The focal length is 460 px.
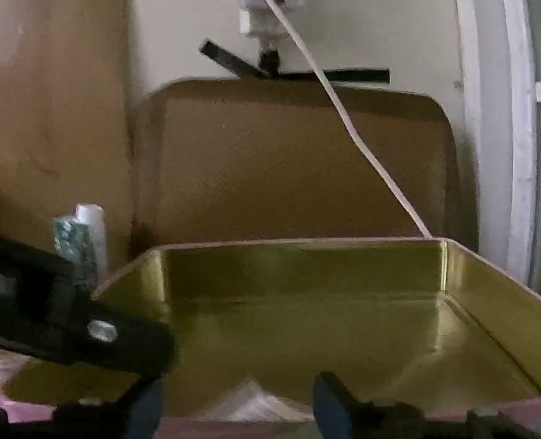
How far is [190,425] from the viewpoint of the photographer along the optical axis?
5.93 inches

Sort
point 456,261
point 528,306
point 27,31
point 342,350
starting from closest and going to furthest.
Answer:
point 528,306
point 342,350
point 456,261
point 27,31

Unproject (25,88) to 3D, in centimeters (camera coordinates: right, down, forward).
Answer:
(-28.1, -16.1, 47.5)

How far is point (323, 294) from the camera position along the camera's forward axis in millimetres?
444

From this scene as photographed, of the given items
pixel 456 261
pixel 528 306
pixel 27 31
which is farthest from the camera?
pixel 27 31

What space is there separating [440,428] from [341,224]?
0.401 metres

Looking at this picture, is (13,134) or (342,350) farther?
(13,134)

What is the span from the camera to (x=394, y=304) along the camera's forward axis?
434mm

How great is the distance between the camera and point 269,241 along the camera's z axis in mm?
443

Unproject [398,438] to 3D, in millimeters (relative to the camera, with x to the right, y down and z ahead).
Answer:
(25, 40, 77)

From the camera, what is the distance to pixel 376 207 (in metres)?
0.477

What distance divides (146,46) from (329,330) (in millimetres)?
365

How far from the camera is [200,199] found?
49.0 cm

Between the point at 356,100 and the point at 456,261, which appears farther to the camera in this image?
the point at 356,100

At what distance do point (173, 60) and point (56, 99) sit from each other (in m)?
0.140

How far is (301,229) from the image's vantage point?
48.3cm

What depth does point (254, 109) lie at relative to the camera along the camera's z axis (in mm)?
480

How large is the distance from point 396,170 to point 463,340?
0.193 metres

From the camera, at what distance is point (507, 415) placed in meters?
0.149

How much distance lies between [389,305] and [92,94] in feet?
1.277

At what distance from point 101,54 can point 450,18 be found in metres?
0.417

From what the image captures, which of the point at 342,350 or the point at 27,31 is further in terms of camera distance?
the point at 27,31

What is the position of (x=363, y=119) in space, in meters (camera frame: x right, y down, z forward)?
(0.098, -0.106, 0.472)
